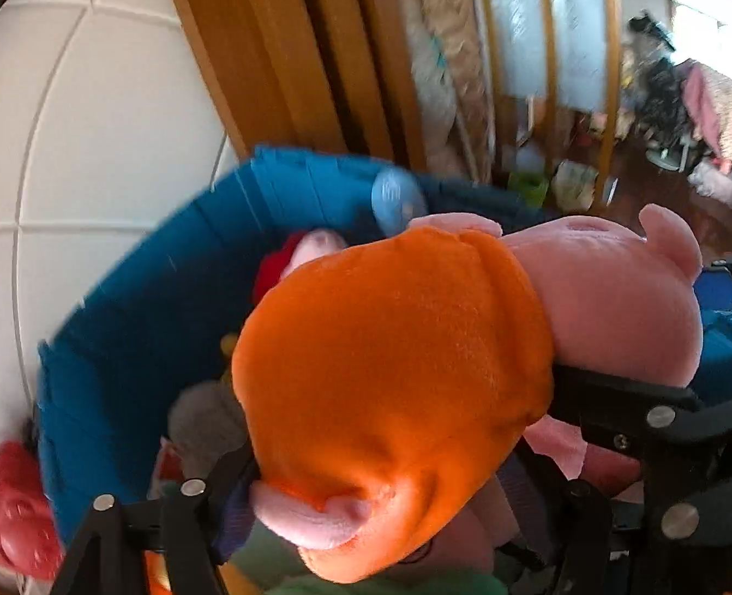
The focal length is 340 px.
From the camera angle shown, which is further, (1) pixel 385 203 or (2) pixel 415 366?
(1) pixel 385 203

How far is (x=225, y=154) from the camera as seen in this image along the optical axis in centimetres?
61.6

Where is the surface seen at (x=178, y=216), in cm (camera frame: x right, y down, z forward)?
(-23.6, -10.6, 36.9)

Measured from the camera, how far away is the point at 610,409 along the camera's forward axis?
2.78 inches

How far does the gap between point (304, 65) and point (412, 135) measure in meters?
0.381

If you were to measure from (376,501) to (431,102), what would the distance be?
3.017 ft

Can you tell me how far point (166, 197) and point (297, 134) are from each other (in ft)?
0.934

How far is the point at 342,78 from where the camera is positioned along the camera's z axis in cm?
59.9

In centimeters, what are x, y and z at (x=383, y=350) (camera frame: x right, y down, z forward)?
(0.4, 1.3, 8.3)

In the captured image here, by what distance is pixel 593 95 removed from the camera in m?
0.769

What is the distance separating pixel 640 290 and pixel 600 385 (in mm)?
34

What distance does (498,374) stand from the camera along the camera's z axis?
81 mm

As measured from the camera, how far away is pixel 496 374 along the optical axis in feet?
0.264

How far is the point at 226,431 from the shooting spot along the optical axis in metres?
0.242

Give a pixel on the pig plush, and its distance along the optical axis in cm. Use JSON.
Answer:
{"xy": [402, 377], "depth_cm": 8.0}

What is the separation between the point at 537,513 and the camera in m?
0.068

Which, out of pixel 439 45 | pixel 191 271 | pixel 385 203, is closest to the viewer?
pixel 385 203

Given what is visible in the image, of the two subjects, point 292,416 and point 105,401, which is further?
point 105,401
